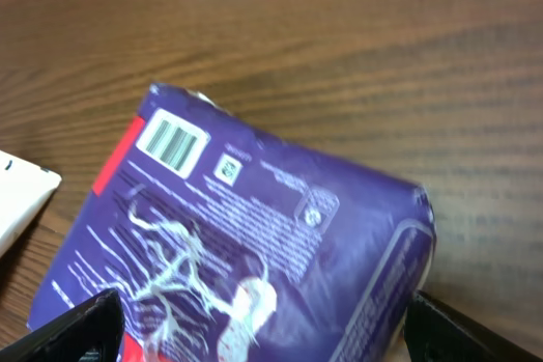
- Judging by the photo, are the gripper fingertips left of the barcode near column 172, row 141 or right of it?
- right
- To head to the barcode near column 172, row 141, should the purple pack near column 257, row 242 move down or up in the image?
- up
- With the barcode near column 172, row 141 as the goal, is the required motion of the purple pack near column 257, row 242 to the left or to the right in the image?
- left
